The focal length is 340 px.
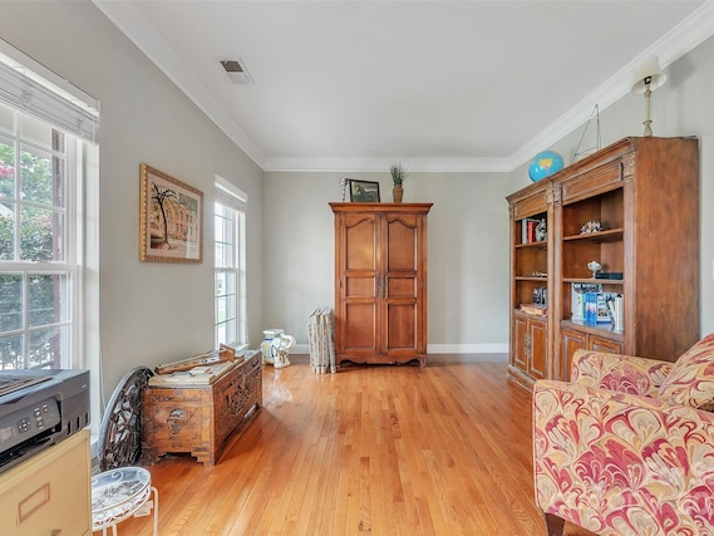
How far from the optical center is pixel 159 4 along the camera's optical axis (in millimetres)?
1923

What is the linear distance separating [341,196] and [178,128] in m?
2.31

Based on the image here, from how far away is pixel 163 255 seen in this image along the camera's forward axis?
234 cm

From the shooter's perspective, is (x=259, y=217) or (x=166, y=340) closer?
(x=166, y=340)

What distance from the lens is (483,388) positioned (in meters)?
3.25

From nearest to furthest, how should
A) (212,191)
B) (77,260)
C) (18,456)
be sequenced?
(18,456), (77,260), (212,191)

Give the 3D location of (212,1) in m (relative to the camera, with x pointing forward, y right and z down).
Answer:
(1.89, -0.79, -1.47)

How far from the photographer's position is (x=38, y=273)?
5.28 ft

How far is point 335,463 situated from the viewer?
2.03 meters

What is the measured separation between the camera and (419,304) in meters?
3.95

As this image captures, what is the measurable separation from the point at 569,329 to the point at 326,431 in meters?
2.04

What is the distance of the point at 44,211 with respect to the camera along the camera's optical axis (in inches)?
65.7

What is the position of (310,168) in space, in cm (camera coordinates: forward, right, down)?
(458, -62, -134)

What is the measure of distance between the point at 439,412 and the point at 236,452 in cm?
155

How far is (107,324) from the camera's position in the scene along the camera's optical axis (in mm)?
1872

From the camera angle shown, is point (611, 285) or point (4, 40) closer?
point (4, 40)

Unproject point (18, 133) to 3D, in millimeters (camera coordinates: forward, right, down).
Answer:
(1521, -1468, -583)

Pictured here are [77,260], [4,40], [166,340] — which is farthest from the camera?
[166,340]

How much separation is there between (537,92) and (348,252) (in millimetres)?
2404

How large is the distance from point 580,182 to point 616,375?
1560mm

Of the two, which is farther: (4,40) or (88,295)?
(88,295)

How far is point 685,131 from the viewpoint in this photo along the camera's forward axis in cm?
204

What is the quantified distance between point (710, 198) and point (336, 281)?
3.16 meters
